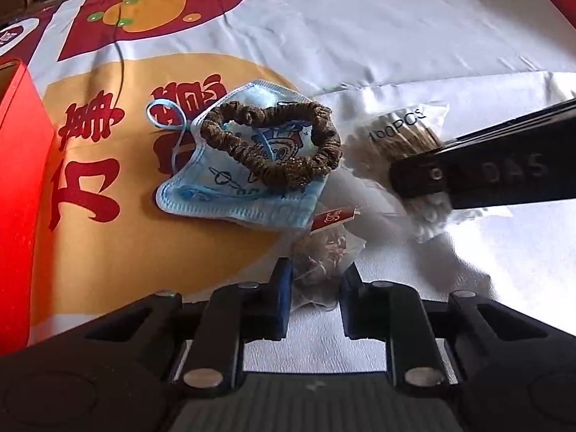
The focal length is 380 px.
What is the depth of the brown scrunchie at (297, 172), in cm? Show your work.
Actual size ~ 7.0 cm
Opposite edges: (208, 145), (340, 146)
Size in pixels = sqrt((340 - 208)**2 + (146 - 145)**2) = 132 px
Depth = focal length * actual size / size in pixels = 380 * 7.0 / 132 = 20.2 cm
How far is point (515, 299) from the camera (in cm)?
17.0
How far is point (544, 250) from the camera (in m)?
0.191
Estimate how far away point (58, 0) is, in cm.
122.5
